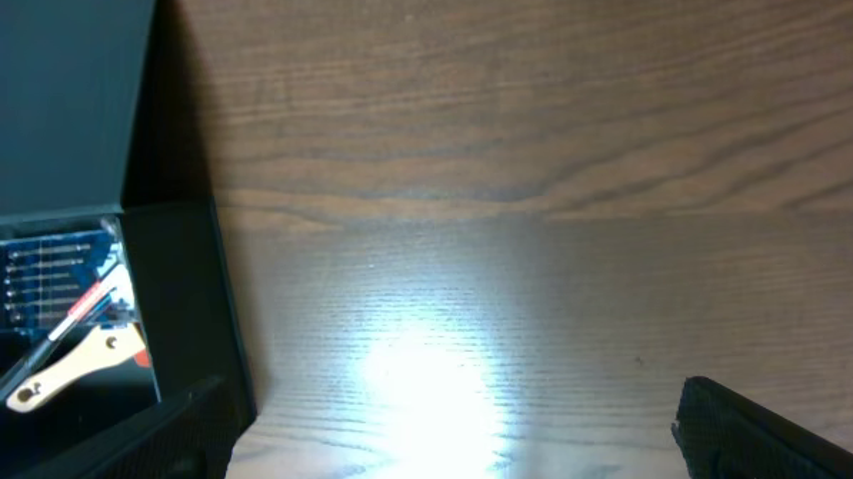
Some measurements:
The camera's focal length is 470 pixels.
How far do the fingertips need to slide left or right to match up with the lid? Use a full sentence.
The side offset from the fingertips to the lid works out to 25.3cm to the left.
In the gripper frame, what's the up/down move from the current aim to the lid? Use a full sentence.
Seen from the wrist camera, the lid sits off the gripper axis vertically, at 7.3cm up.
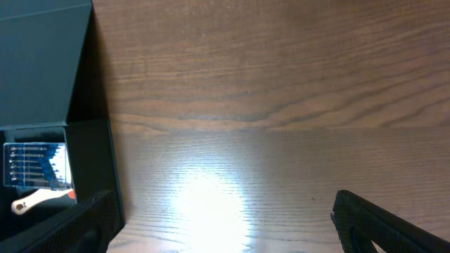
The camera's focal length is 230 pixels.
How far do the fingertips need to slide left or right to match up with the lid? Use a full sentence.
The side offset from the fingertips to the lid works out to 26.6cm to the left.
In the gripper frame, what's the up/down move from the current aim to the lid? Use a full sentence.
Seen from the wrist camera, the lid sits off the gripper axis vertically, at 6.9cm up.
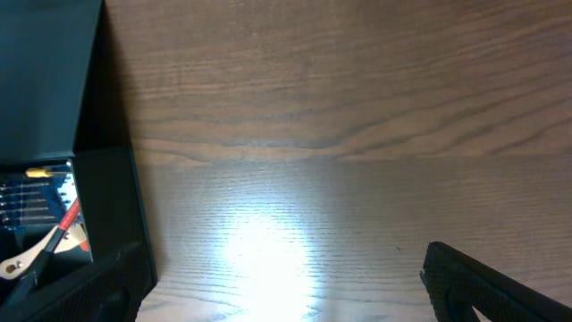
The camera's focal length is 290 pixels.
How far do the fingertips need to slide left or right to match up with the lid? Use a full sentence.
The side offset from the fingertips to the lid works out to 26.1cm to the left.
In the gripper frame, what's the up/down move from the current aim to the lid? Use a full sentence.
Seen from the wrist camera, the lid sits off the gripper axis vertically, at 7.3cm up.
